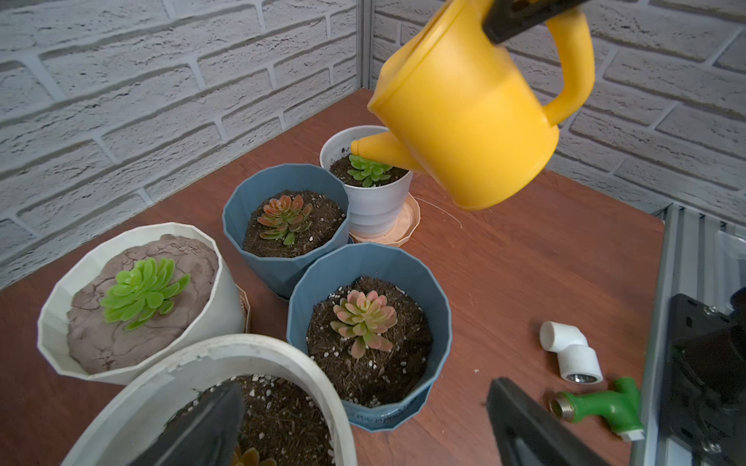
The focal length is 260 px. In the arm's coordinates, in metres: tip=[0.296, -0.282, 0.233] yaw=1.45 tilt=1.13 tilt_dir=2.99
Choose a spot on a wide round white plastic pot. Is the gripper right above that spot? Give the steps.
Wide round white plastic pot: at (125, 428)
Spot straight below the gripper: (360, 422)
Error right in the picture ≈ -0.151 m
Error up in the picture ≈ -0.003 m
Picture right, in the arm's axes = (cos(yaw), sin(yaw)) = (cos(1.45), sin(1.45)) = (0.121, 0.993)
Picture up, in the arm's axes = (-sin(yaw), cos(yaw)) = (-0.993, 0.121)
Move = error right · picture right + error up · picture up = -0.151 · (0.121, 0.993) + (-0.003) · (-0.993, 0.121) = (-0.015, -0.150) m
New position = tip + move = (0.296, -0.282) + (-0.015, -0.150) = (0.281, -0.432) m
Distance to move = √((-0.015)² + (-0.150)²) = 0.151 m
Lined up (within 0.02 m)? 0.151 ≥ 0.02, so no
